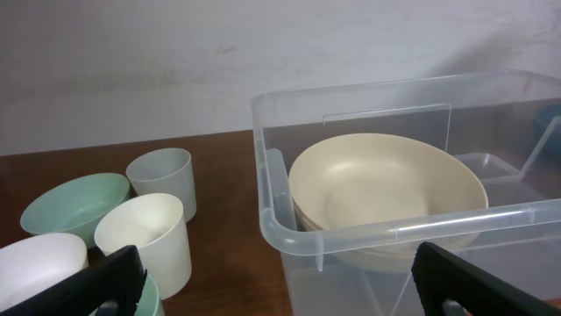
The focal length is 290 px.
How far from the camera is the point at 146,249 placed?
22.8 centimetres

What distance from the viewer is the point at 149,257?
233 mm

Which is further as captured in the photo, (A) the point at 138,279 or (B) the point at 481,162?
(B) the point at 481,162

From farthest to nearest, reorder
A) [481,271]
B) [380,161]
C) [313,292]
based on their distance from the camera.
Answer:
[380,161]
[313,292]
[481,271]

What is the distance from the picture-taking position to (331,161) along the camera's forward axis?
1.263 feet

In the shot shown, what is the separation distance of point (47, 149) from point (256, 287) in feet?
1.92

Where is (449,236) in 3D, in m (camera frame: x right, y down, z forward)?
(0.095, 0.044, 0.161)

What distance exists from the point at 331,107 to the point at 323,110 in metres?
0.01

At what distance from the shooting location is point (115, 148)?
1.924 ft

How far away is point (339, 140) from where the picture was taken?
0.39m

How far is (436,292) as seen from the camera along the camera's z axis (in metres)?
0.08

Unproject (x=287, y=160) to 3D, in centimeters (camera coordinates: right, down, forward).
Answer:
(0.8, 0.2, 41.9)

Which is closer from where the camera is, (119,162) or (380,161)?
(380,161)

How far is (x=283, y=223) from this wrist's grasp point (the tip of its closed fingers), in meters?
0.08

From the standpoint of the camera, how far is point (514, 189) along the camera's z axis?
381mm

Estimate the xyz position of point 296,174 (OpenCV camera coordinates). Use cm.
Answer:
(1.8, 1.8, 33.9)

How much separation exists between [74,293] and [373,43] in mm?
605

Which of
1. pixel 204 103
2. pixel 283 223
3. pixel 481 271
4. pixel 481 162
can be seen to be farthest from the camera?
pixel 204 103

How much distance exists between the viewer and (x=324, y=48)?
55.5 centimetres

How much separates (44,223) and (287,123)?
34.1cm

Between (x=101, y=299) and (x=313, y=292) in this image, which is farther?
(x=313, y=292)

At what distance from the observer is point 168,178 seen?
32.4cm

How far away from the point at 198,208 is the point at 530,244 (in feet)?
1.16

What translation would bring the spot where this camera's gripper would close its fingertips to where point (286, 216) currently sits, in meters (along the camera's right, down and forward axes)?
(0.004, 0.003, 0.087)

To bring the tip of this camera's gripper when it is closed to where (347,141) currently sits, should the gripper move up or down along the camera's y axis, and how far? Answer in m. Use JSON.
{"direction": "up", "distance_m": 0.057}

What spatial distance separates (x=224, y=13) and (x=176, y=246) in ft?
1.38

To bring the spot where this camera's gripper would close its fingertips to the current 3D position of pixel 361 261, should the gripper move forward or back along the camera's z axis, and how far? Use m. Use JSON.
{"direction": "forward", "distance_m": 0.077}
